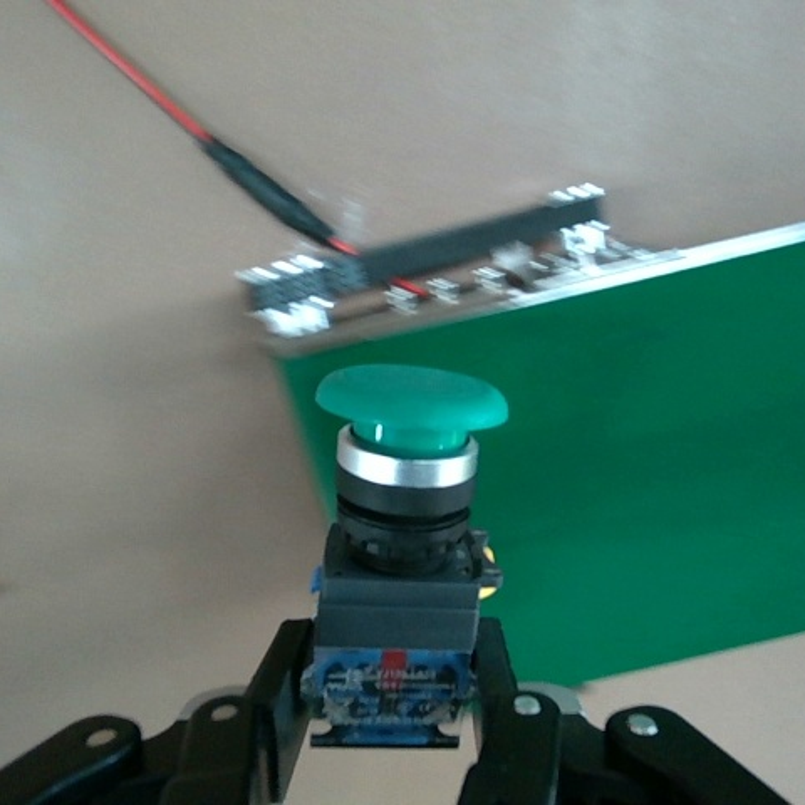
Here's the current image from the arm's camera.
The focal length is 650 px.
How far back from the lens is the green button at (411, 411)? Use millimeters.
approx. 129 mm
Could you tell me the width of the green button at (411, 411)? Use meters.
approx. 0.038 m
